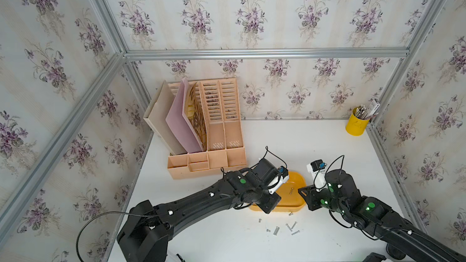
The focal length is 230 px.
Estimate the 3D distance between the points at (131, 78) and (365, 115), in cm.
109.4
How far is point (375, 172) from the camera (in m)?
1.054
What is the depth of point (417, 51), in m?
0.950
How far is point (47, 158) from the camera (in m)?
0.597
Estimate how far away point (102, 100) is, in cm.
86.3
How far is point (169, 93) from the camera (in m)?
1.002
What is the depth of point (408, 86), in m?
1.017
